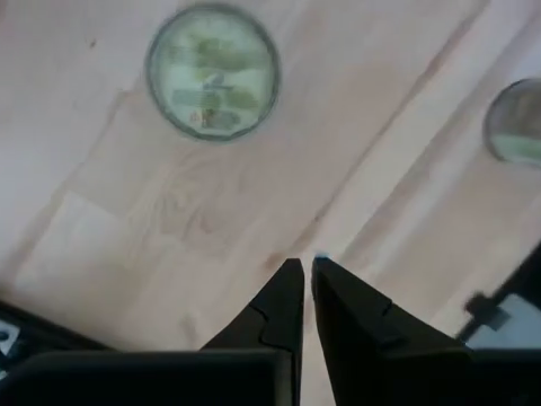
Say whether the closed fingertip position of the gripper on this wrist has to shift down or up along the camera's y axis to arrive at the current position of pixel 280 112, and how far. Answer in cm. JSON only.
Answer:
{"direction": "up", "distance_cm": 9.5}

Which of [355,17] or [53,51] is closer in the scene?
[53,51]

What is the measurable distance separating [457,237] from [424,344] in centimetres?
35.5

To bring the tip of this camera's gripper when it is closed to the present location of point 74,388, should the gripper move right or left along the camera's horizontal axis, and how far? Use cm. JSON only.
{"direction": "left", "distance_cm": 2.9}

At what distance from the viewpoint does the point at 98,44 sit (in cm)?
26.4

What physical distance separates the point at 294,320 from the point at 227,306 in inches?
11.77

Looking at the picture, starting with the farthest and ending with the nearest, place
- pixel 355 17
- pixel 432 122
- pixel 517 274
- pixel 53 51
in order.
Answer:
pixel 517 274 → pixel 432 122 → pixel 355 17 → pixel 53 51

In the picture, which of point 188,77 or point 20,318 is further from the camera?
point 20,318

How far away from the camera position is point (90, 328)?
1.100ft

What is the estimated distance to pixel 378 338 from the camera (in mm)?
60

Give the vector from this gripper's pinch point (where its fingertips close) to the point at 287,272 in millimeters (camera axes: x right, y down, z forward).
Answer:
(-5, -2, -15)

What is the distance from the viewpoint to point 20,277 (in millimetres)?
309

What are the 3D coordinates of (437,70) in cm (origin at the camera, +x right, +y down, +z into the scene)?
(14.4, -11.4, 31.4)

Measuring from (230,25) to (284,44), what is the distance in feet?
0.144

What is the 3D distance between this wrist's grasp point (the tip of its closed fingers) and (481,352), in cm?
7.5

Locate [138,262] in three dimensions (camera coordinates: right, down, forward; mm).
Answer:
(-118, 53, 323)

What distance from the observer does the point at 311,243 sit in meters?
0.346

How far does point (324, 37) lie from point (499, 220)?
25.9cm

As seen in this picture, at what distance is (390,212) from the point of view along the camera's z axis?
350 mm

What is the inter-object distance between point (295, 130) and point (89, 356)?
0.941 ft

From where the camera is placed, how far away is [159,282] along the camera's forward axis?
0.332 m

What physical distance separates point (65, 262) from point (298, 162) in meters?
0.218

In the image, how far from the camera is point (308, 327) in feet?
1.235

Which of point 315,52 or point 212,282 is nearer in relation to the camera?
point 315,52

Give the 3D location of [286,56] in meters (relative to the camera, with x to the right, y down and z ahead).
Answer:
(0.013, -0.115, 0.289)

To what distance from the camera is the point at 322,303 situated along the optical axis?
91mm

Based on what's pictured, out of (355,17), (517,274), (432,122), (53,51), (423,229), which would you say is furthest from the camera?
(517,274)
